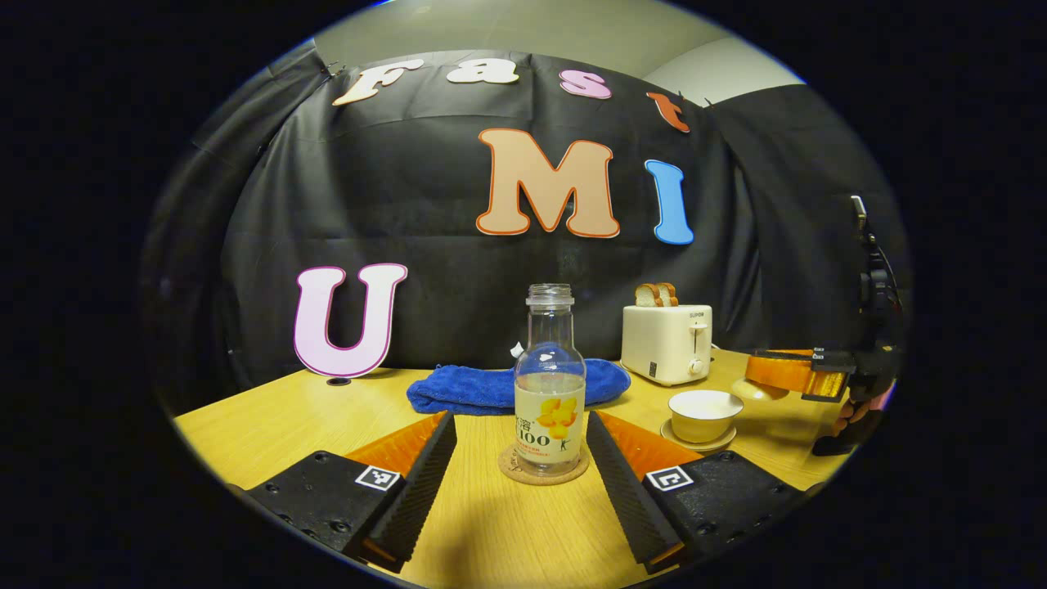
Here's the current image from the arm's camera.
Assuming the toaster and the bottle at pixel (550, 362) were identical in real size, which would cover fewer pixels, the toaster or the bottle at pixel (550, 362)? The toaster.
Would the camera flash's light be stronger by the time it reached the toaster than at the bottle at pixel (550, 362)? No.
